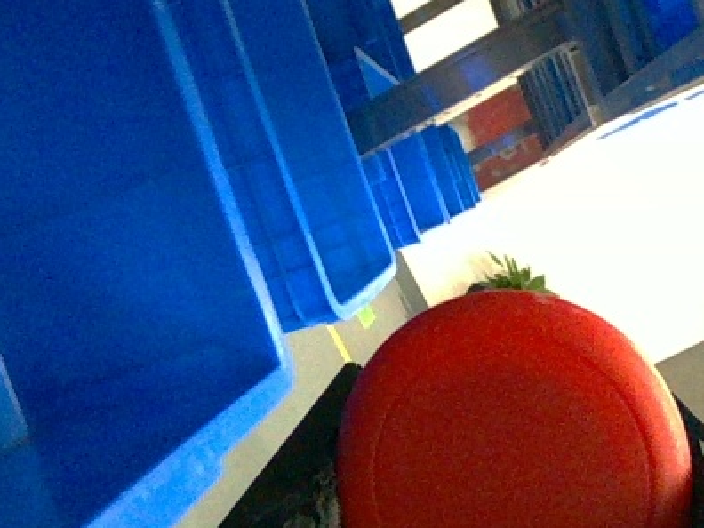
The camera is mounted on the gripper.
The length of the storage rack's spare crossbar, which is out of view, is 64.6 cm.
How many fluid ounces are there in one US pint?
16 US fluid ounces
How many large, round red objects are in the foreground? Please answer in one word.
One
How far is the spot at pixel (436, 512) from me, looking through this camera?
74 millimetres.
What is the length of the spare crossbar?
64.6 cm
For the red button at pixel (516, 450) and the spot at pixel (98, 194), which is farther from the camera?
The spot at pixel (98, 194).
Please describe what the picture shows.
A tilted view shows a large, round red object in the foreground, with blue plastic bins, a pale surface and a green plant beyond it.
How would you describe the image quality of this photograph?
Grainy and somewhat blurry
